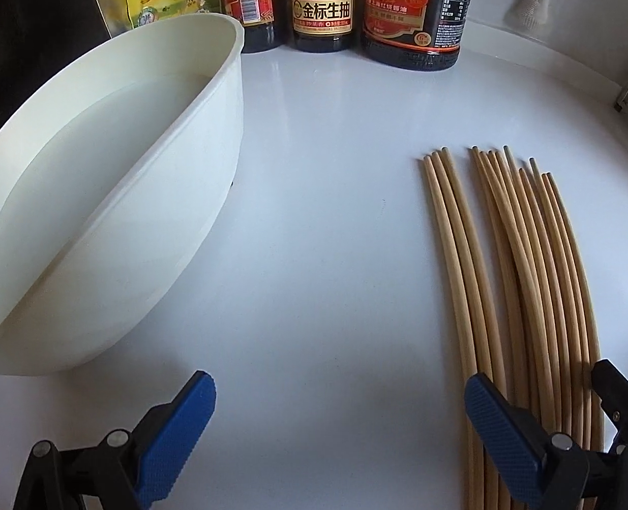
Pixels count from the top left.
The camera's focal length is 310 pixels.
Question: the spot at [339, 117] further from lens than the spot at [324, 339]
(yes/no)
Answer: yes

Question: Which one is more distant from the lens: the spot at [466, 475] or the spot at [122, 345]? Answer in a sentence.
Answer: Between the spot at [466, 475] and the spot at [122, 345], the greater distance from the camera belongs to the spot at [122, 345].

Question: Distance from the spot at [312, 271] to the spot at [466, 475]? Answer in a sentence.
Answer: The distance separating the spot at [466, 475] and the spot at [312, 271] is roughly 12.3 cm.

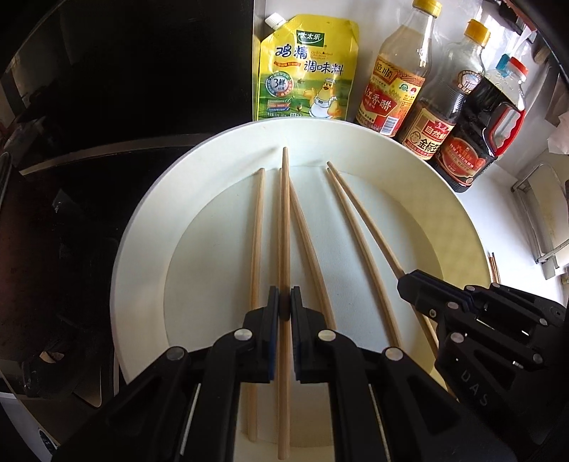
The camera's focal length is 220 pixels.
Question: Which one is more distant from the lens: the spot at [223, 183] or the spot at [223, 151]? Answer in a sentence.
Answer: Between the spot at [223, 183] and the spot at [223, 151], the greater distance from the camera belongs to the spot at [223, 183].

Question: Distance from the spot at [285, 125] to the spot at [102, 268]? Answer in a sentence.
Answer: The distance separating the spot at [102, 268] and the spot at [285, 125] is roughly 23.8 cm.

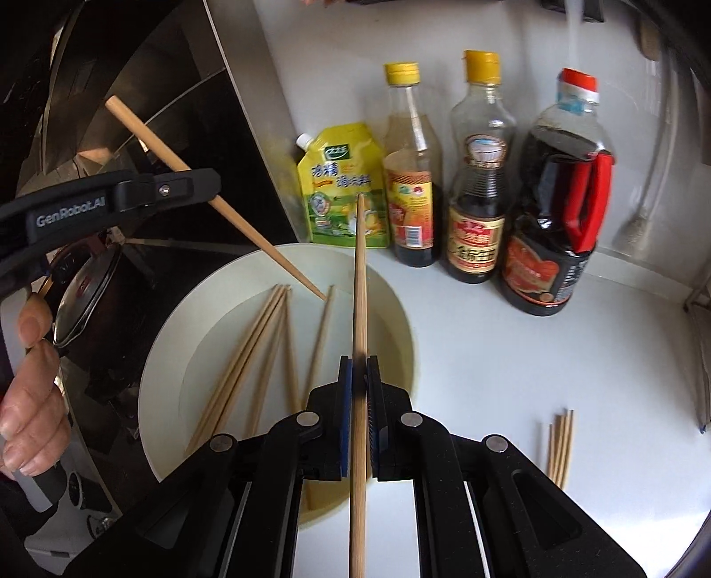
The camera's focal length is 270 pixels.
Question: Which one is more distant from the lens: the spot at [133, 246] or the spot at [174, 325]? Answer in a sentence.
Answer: Between the spot at [133, 246] and the spot at [174, 325], the greater distance from the camera belongs to the spot at [133, 246].

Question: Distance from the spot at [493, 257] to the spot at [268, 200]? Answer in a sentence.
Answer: The distance separating the spot at [268, 200] and the spot at [493, 257] is roughly 29.6 cm.

